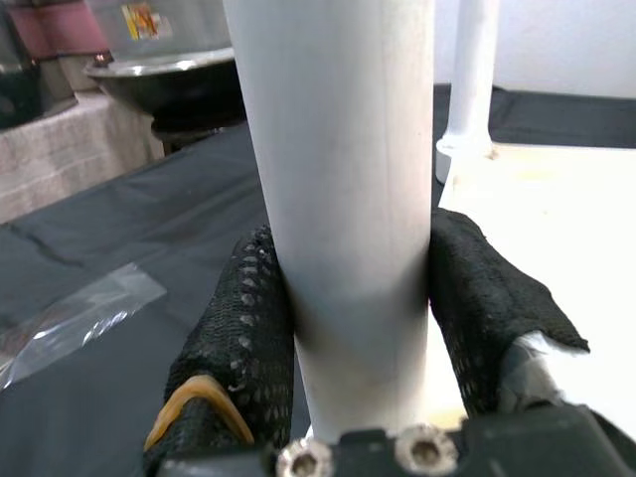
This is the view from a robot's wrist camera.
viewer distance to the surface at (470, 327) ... 64 millimetres
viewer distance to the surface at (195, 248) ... 299 millimetres
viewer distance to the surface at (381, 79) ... 60 millimetres
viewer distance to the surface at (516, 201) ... 328 millimetres
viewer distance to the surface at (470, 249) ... 73 millimetres
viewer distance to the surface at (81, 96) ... 858 millimetres
